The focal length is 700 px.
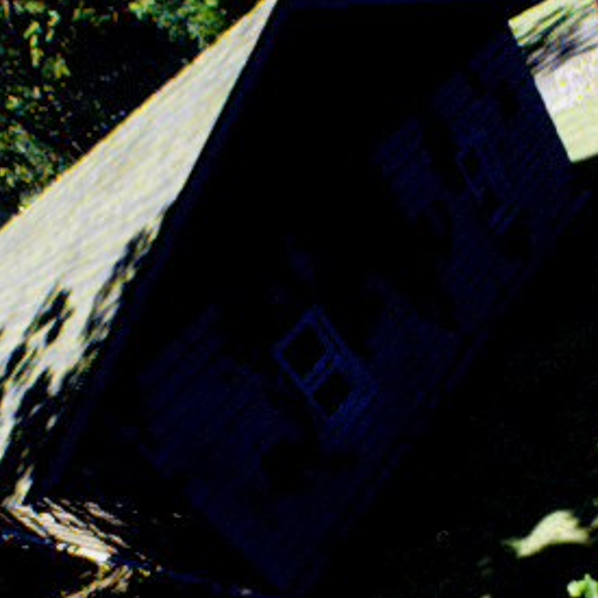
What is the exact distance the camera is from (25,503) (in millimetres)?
6671

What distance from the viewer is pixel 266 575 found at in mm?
8527

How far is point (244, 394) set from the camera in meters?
8.87

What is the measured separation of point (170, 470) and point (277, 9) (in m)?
5.69

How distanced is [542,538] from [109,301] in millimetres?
5351

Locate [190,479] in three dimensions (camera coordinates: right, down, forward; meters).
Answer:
(-1.26, 2.14, 8.24)

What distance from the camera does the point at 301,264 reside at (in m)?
9.75

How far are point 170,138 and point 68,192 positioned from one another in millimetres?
5170

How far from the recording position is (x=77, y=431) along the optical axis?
716 centimetres

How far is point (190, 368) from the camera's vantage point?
8.54 metres

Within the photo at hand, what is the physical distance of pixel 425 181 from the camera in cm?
1144

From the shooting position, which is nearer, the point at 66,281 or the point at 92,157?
the point at 66,281

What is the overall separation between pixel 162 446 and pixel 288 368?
199cm

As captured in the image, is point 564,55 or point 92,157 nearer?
point 92,157

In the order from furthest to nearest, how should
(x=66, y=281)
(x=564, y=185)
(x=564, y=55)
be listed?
1. (x=564, y=55)
2. (x=564, y=185)
3. (x=66, y=281)

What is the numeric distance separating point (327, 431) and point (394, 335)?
194 centimetres

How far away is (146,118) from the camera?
12.2m

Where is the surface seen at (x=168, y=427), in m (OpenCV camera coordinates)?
(-1.47, 1.52, 8.23)

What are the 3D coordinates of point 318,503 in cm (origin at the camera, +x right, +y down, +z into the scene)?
(26, 277, 917)

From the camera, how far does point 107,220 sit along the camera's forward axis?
10.4m

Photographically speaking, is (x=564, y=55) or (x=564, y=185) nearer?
(x=564, y=185)

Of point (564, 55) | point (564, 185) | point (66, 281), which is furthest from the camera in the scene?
point (564, 55)

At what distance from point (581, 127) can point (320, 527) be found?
17.2 m
